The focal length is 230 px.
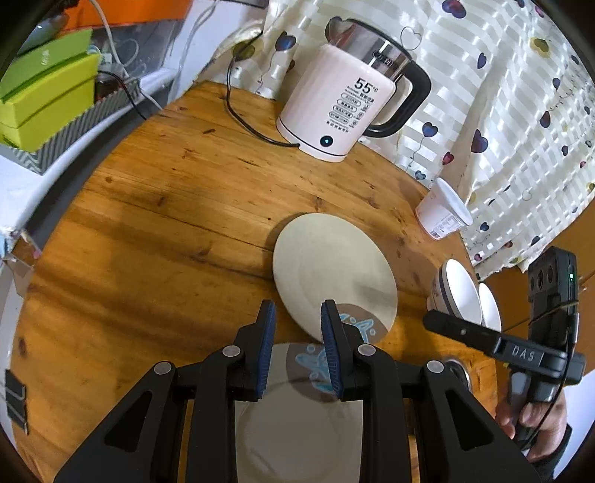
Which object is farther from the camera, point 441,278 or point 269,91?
point 269,91

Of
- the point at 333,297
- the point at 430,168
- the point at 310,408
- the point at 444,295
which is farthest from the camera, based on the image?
the point at 430,168

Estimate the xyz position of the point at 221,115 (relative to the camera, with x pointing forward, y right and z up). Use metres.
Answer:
(0.313, -0.121, 0.218)

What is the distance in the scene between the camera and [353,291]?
0.758 ft

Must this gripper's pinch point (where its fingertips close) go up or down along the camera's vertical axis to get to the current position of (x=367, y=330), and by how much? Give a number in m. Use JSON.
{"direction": "down", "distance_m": 0.044}

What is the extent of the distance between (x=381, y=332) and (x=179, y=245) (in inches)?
8.17

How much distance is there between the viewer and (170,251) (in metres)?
0.17

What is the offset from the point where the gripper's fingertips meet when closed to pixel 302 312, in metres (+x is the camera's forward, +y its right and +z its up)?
(0.055, 0.006, -0.018)

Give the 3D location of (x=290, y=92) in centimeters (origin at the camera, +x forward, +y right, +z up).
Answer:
(40.9, -1.2, 33.8)

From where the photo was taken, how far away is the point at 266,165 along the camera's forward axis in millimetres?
288

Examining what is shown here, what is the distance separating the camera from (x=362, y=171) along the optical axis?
1.363ft

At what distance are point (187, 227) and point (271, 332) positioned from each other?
0.460ft

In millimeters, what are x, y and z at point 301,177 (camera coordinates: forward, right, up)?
(308, 7, 101)

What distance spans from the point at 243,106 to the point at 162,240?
318mm

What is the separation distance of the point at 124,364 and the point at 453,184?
791 mm

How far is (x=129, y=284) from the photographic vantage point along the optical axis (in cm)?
14.4

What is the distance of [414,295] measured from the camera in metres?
0.29

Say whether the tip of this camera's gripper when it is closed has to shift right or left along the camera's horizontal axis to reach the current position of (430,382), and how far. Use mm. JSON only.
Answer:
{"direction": "right", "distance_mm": 45}

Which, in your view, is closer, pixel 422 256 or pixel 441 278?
pixel 441 278

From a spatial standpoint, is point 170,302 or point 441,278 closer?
point 170,302

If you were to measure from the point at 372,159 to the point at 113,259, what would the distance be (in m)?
0.51

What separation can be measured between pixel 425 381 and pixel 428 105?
60.8cm

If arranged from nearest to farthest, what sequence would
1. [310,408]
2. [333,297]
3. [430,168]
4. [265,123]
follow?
[310,408]
[333,297]
[265,123]
[430,168]

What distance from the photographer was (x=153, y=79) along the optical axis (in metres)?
0.30

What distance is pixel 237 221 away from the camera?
223mm

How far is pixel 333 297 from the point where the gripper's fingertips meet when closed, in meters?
0.09

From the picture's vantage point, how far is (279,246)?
206 millimetres
